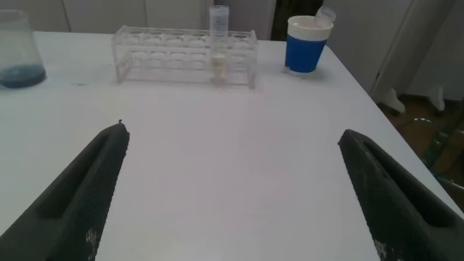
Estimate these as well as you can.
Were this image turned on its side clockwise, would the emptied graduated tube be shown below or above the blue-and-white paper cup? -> above
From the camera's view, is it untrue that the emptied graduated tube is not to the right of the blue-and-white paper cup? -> no
